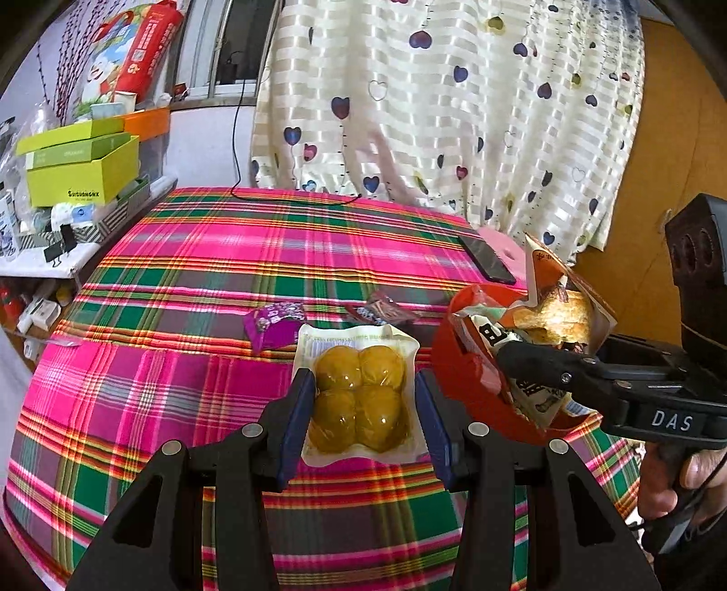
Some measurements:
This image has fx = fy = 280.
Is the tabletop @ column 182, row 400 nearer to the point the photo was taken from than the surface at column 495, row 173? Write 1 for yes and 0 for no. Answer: 1
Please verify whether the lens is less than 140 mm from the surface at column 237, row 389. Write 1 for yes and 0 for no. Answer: 0
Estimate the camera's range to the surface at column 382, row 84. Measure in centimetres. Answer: Looks like 48.6 cm.
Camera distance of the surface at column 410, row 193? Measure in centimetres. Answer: That's 69.3 cm.
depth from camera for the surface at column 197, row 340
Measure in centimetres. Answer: About 24.7 cm.
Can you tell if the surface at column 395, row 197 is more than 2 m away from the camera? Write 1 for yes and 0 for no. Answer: 0
